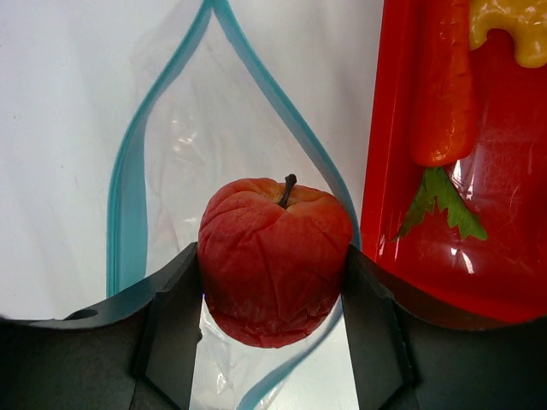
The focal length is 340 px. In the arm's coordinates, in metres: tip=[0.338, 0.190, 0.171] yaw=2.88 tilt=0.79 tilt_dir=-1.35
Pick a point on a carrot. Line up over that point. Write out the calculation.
Carrot: pixel (443, 130)
Spot straight below the gripper: (272, 252)
Error right in the image ~ 0.065 m
Error up in the image ~ 0.056 m
Image right, in the arm's axes = (cos(yaw), sin(yaw)) = (cos(2.88), sin(2.88)) = (-0.966, 0.259)
Image up, in the arm's axes = (-sin(yaw), cos(yaw)) = (-0.259, -0.966)
Move = error right * image right + error up * image up = 0.065 * (-0.966, 0.259) + 0.056 * (-0.259, -0.966) = (-0.077, -0.037) m
New position = tip + move = (0.338, 0.190) + (-0.077, -0.037) = (0.261, 0.153) m
Distance to move = sqrt((-0.077)**2 + (-0.037)**2) = 0.085 m
Already lined up (within 0.02 m)? 0.085 >= 0.02, so no
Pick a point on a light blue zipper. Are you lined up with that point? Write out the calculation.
Light blue zipper: pixel (128, 224)
Spot straight below the gripper: (272, 252)
Error right in the image ~ -0.272 m
Error up in the image ~ -0.047 m, after correcting for the viewing angle (in raw pixels, the point is above the landing spot)
Image right, in the arm's axes = (cos(yaw), sin(yaw)) = (cos(2.88), sin(2.88)) = (-0.966, 0.259)
Image up, in the arm's axes = (-sin(yaw), cos(yaw)) = (-0.259, -0.966)
Move = error right * image right + error up * image up = -0.272 * (-0.966, 0.259) + (-0.047) * (-0.259, -0.966) = (0.275, -0.025) m
New position = tip + move = (0.338, 0.190) + (0.275, -0.025) = (0.613, 0.165) m
Distance to move = sqrt(0.275**2 + (-0.025)**2) = 0.276 m
Lined up (within 0.02 m)? 0.276 >= 0.02, so no
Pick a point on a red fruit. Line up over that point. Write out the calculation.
Red fruit: pixel (272, 251)
Spot straight below the gripper: (272, 252)
Error right in the image ~ 0.015 m
Error up in the image ~ 0.011 m
Image right, in the arm's axes = (cos(yaw), sin(yaw)) = (cos(2.88), sin(2.88)) = (-0.966, 0.259)
Image up, in the arm's axes = (-sin(yaw), cos(yaw)) = (-0.259, -0.966)
Move = error right * image right + error up * image up = 0.015 * (-0.966, 0.259) + 0.011 * (-0.259, -0.966) = (-0.017, -0.007) m
New position = tip + move = (0.338, 0.190) + (-0.017, -0.007) = (0.321, 0.183) m
Distance to move = sqrt((-0.017)**2 + (-0.007)**2) = 0.018 m
Already lined up (within 0.02 m)? 0.018 < 0.02, so yes
